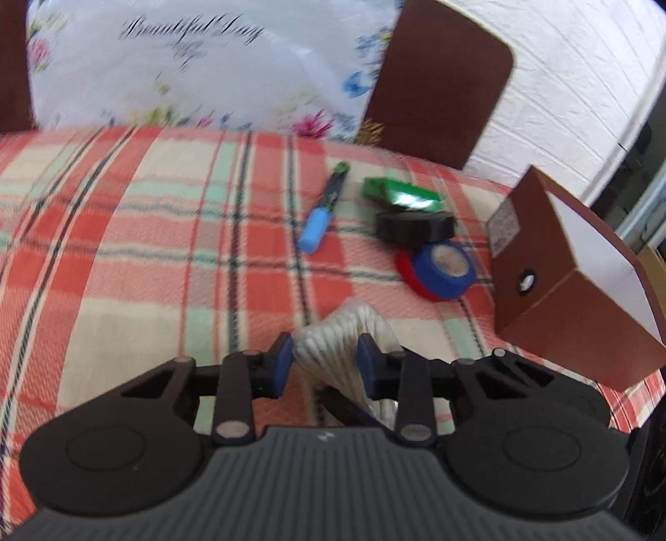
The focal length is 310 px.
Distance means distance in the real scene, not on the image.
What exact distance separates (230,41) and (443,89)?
0.886 feet

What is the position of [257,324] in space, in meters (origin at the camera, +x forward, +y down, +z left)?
(0.183, 0.033, 0.040)

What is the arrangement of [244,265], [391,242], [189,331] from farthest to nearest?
[391,242]
[244,265]
[189,331]

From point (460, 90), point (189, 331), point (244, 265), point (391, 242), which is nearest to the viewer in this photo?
point (189, 331)

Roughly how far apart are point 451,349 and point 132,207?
10.62 inches

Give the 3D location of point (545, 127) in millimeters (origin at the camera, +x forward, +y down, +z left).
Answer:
(420, -261, -406)

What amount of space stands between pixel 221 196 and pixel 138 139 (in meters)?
0.14

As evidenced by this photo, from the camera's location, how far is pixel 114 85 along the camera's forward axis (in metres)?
0.25

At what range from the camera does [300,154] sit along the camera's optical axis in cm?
31.8

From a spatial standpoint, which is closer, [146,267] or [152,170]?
[146,267]

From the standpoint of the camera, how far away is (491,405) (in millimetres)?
65

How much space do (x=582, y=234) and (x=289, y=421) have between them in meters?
0.40

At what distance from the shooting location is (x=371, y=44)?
11.28 inches

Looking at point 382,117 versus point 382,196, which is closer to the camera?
point 382,196

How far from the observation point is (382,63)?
30.7 centimetres

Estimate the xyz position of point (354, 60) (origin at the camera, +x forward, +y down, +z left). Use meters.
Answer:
(0.300, -0.241, -0.034)

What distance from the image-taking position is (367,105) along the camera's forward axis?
34.8 cm

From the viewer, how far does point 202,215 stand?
225 millimetres

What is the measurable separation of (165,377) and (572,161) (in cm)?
76.3

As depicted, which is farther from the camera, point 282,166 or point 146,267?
point 282,166

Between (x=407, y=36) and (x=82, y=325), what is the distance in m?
0.41

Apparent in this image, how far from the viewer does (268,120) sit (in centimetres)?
34.1

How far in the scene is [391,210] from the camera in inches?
9.82
